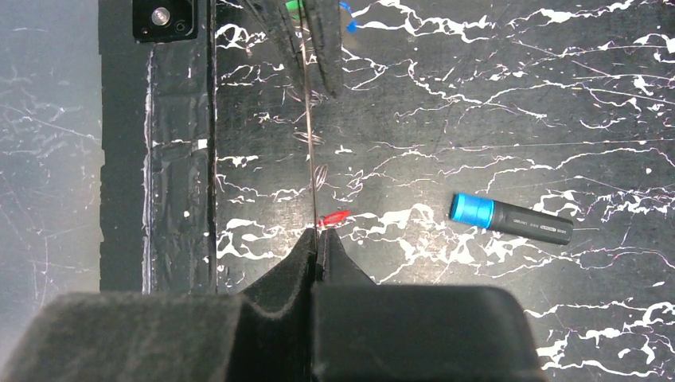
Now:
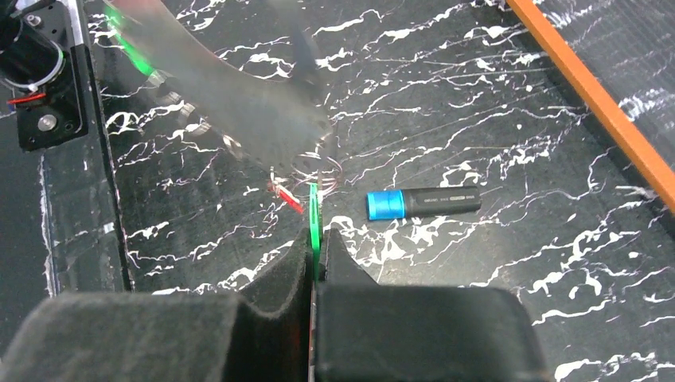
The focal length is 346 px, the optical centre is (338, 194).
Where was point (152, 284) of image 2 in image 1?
[232, 211]
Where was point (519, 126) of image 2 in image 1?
[648, 171]
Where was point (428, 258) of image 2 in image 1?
[494, 273]
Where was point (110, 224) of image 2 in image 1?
[204, 141]
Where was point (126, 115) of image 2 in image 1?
[237, 30]
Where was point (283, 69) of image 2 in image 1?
[412, 24]
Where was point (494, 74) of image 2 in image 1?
[649, 100]
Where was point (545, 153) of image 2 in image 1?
[663, 209]
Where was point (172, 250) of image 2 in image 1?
[256, 185]
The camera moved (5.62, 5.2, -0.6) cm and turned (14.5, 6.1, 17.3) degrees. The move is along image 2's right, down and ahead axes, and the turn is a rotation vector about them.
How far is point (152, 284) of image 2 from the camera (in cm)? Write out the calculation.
In image 1: (232, 211)
Lens distortion: small
With the camera's turn undone = (232, 211) rotated by (-14.5, -6.1, -17.3) degrees = (208, 344)
Parallax in y = 344 - 284 = 60 px
Pixels from centre = 344 - 194 = 150 px
Depth = (focal length · move down - pixels from centre · move ahead) / parallax = (346 · 5.2 - 150 · (-0.6)) / 60 = (1799.2 - (-90)) / 60 = 1889.2 / 60 = 31.5 cm
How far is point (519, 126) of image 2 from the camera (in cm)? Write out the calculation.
In image 1: (648, 171)
Lens distortion: small
With the camera's turn undone = (648, 171) rotated by (-14.5, -6.1, -17.3) degrees = (577, 178)
Parallax in x = 577 - 519 = 58 px
Pixels from centre = 577 - 338 = 239 px
Depth = (focal length · move right - pixels from centre · move ahead) / parallax = (346 · 5.62 - 239 · (-0.6)) / 58 = (1944.52 - (-143.4)) / 58 = 2087.92 / 58 = 36.0 cm
